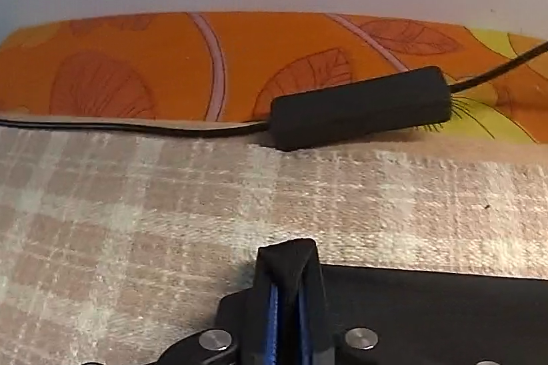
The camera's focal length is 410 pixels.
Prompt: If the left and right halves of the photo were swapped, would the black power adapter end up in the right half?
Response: no

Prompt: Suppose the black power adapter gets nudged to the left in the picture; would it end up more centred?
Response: yes

